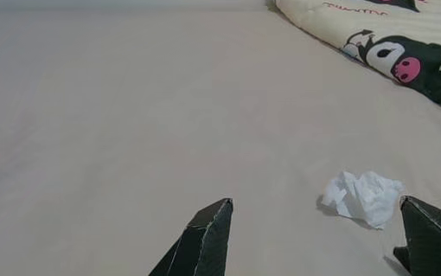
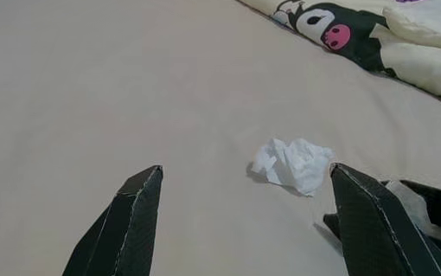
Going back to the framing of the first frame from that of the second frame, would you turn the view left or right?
Left.
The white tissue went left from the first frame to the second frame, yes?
Yes.
